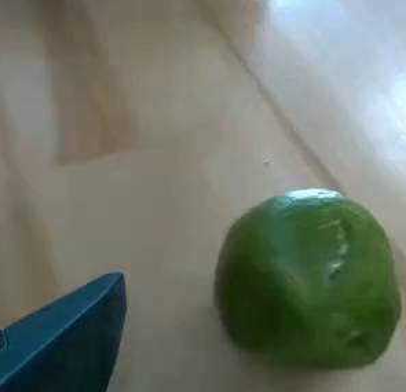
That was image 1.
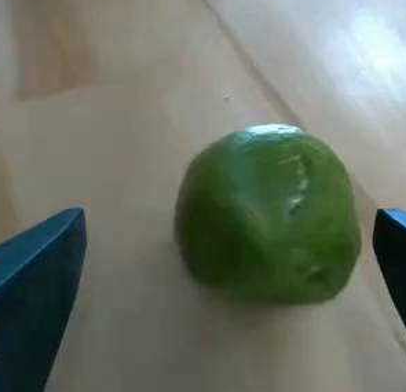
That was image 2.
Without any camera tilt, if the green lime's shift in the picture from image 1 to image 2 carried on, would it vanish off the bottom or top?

top

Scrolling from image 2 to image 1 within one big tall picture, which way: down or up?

up

